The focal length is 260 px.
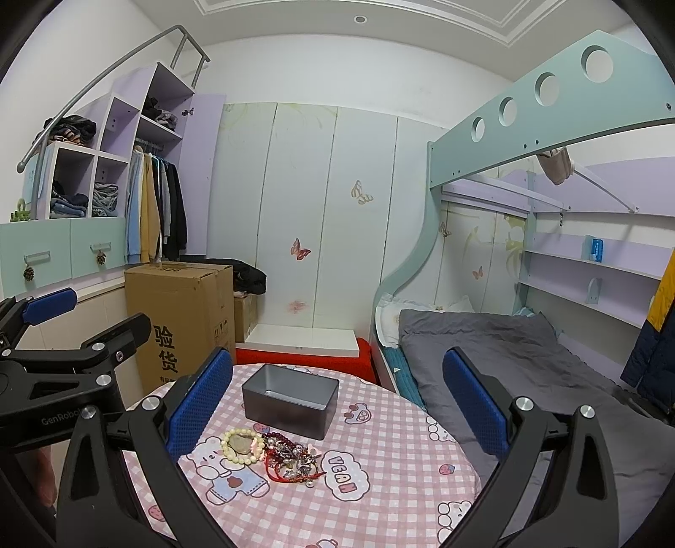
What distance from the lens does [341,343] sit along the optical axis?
57.05 inches

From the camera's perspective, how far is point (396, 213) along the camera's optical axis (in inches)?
61.36

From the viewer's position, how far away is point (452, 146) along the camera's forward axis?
1136mm

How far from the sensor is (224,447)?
0.29 meters

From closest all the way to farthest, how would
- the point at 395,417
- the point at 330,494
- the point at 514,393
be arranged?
1. the point at 330,494
2. the point at 395,417
3. the point at 514,393

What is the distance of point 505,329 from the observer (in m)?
1.26

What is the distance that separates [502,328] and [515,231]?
80.0cm

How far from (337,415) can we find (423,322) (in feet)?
3.41

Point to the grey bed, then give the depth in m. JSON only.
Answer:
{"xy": [527, 371], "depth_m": 0.856}

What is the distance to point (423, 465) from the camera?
29.7cm

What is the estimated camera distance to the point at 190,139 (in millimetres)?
1332

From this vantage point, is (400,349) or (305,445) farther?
(400,349)

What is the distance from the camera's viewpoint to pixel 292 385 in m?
0.45

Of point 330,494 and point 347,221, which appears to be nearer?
point 330,494

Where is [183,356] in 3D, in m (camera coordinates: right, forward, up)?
(-0.640, 0.923, -0.345)

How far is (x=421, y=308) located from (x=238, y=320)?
1.11 m

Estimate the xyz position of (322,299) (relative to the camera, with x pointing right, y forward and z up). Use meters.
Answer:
(-0.086, 1.638, -0.156)

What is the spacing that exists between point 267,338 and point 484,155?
1427 mm
